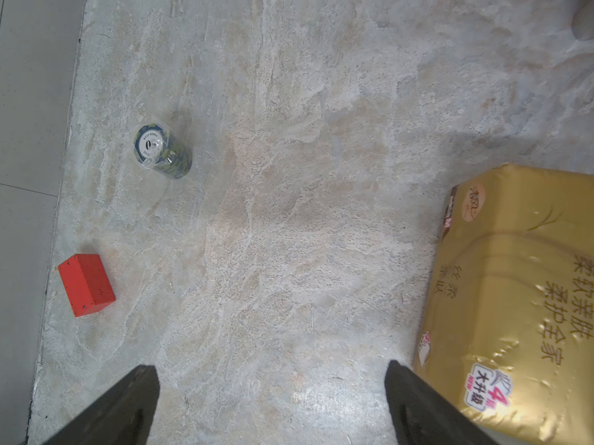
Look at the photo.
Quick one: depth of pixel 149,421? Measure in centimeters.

Somewhere near 8 cm.

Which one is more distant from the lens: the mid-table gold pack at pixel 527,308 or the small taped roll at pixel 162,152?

The small taped roll.

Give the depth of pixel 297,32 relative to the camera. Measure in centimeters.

I'd estimate 27 cm.

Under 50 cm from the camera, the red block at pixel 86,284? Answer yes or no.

Yes

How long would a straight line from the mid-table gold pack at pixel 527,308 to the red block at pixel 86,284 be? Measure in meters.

The distance is about 0.36 m.

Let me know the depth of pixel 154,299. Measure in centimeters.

26 cm from the camera.

